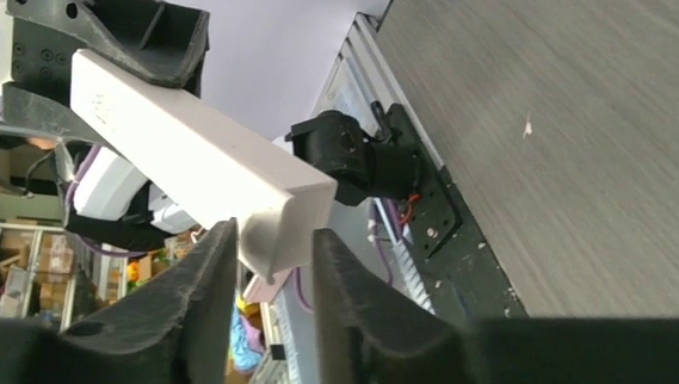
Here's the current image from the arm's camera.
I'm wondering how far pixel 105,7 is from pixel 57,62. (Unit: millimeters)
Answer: 42 millimeters
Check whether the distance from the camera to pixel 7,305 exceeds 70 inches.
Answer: Yes
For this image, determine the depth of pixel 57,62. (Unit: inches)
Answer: 10.2 inches
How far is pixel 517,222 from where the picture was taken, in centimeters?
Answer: 47.0 centimeters
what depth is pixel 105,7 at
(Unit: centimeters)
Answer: 24.8 centimeters
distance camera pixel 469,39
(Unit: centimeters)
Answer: 55.5 centimeters
